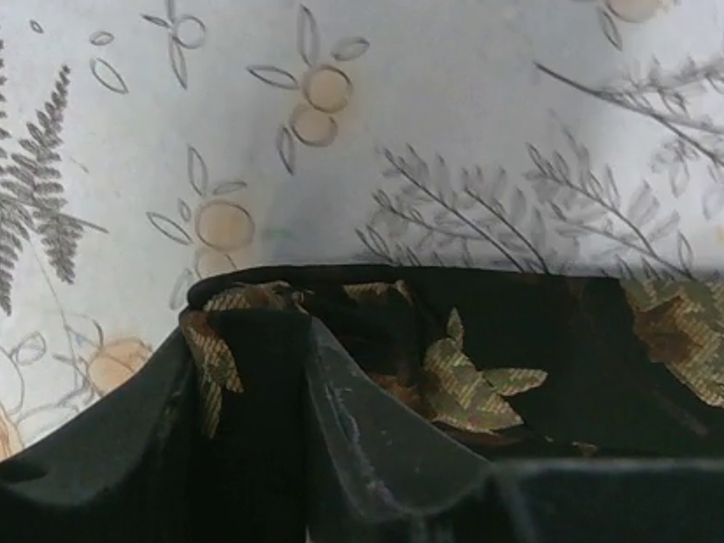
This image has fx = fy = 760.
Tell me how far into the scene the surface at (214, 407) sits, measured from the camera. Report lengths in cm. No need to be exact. I'd say 12 cm.
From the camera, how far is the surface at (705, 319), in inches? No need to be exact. 6 in, roughly.
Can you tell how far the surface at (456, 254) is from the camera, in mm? Its depth is about 158 mm.
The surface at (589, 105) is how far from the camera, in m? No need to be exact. Estimated at 0.15 m.
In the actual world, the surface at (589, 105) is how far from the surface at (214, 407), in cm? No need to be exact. approx 9 cm
